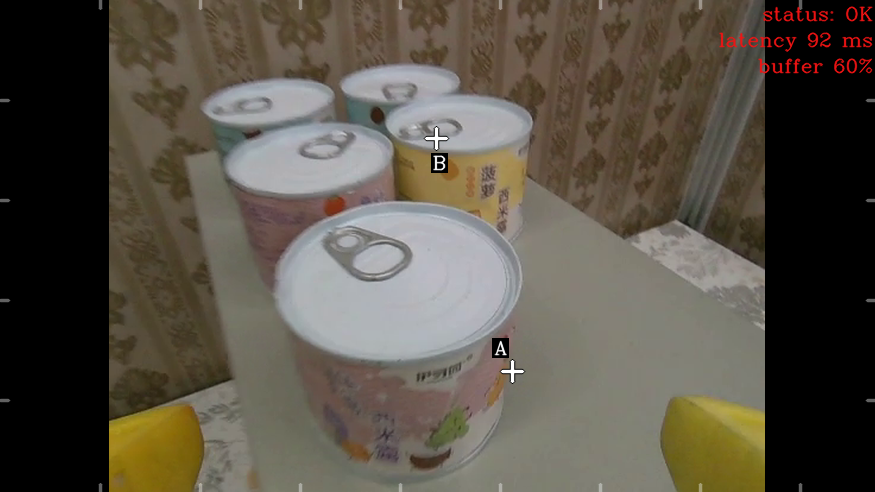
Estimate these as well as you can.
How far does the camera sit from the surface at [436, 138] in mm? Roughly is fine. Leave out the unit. 229
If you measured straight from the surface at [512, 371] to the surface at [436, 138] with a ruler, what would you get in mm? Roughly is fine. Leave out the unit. 116
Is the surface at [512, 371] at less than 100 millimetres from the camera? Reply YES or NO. NO
